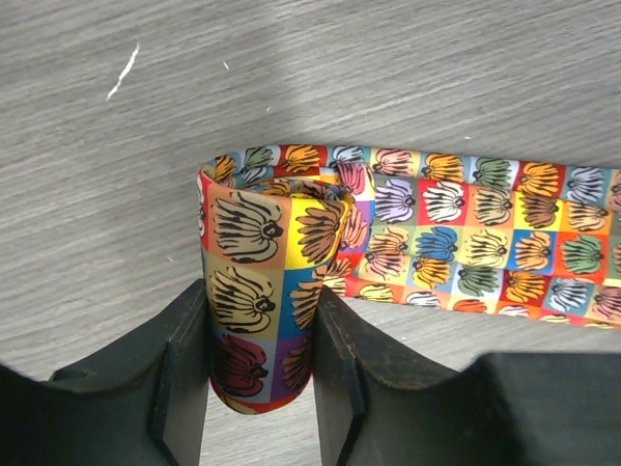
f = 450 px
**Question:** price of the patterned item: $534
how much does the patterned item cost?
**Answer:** it costs $534.

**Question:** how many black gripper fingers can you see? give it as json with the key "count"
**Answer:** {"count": 2}

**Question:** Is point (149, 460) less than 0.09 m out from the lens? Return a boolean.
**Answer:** True

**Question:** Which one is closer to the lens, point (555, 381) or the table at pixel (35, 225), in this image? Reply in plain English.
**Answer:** Point (555, 381) is the nearer one.

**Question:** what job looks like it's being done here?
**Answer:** it looks like a colourful patterned strip of cloth is being folded or rolled up.

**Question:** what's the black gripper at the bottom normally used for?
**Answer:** it's used for grabbing and holding things.

